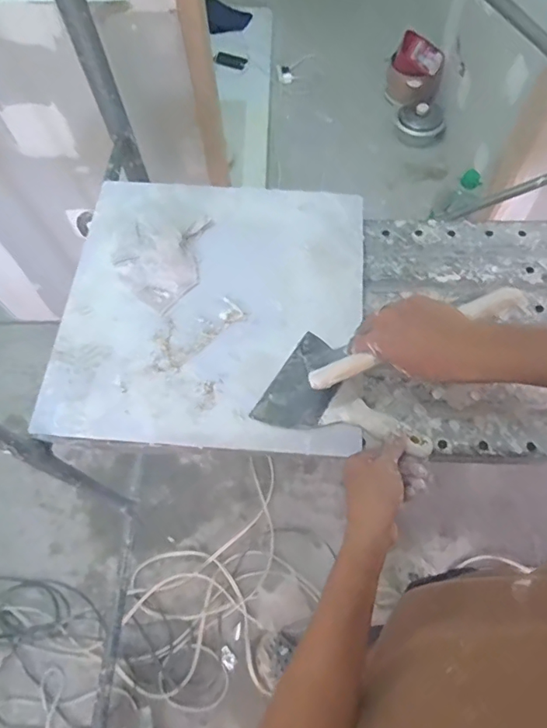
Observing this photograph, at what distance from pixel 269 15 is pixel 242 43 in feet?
0.693

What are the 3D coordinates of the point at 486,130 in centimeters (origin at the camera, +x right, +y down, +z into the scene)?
(76.4, -83.7, 172.4)

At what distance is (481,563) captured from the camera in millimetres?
1361

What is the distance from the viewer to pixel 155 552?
1455 mm

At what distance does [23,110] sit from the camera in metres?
0.980

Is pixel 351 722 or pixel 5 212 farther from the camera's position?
pixel 5 212

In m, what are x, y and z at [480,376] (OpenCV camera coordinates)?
(0.199, 0.012, 0.461)

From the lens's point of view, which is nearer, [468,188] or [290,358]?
[290,358]

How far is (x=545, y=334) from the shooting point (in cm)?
43.3

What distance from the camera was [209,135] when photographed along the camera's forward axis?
1024mm

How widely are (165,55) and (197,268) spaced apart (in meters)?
0.474

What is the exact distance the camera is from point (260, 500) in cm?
148.4

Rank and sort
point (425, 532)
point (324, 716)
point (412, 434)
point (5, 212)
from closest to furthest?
point (324, 716) < point (412, 434) < point (5, 212) < point (425, 532)

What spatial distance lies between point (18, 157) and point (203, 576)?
1.195 m

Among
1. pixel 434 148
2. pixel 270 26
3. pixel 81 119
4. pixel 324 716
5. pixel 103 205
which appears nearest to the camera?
pixel 324 716

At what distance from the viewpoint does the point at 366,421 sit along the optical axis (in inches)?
22.74

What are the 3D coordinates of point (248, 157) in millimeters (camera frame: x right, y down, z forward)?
(-100, -816, 1903)

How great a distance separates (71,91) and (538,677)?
1.122m

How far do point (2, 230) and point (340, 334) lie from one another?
109.3 centimetres

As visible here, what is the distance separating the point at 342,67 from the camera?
2051mm

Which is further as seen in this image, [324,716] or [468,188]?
[468,188]

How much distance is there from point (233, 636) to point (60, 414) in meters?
1.008

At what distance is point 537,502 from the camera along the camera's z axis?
56.31 inches
